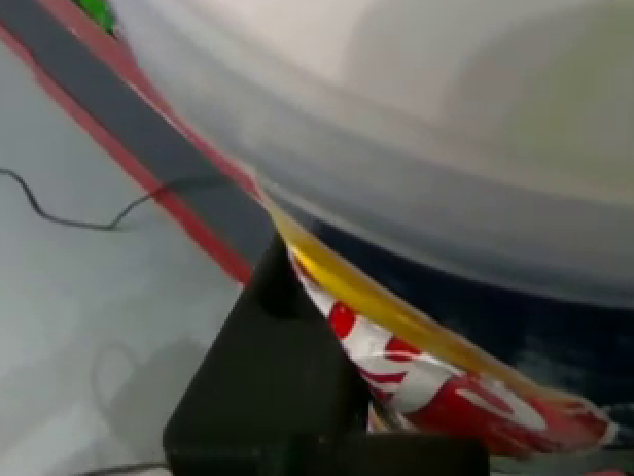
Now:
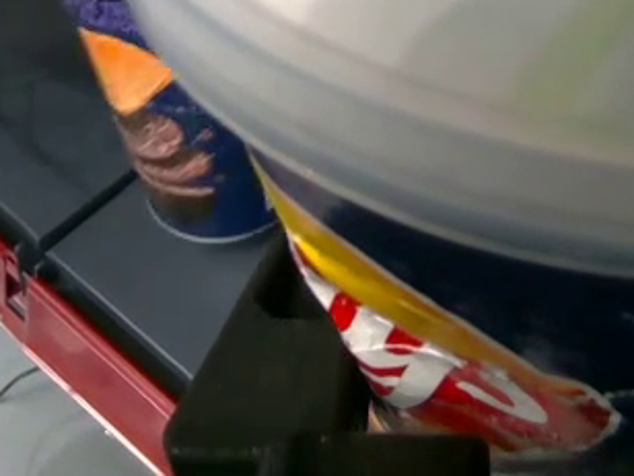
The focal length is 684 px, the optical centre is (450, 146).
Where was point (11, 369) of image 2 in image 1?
[124, 203]
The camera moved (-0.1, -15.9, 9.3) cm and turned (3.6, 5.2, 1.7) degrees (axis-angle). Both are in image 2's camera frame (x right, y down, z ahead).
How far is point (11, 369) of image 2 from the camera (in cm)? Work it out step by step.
Same point in image 1: (124, 203)
Lens distortion: small
Without the rotation = (124, 203) rotated by (-3.6, -5.2, -1.7) degrees = (44, 262)
Disparity in y = 262 − 369 = -107 px
Pixels from centre = 262 − 146 = 116 px
Depth = (focal length × move down − pixels from centre × move ahead) ÷ disparity = (684 × (-15.9) − 116 × 9.3) ÷ (-107) = (-10875.6 − 1078.8) ÷ (-107) = -11954.4 ÷ (-107) = 111.7 cm
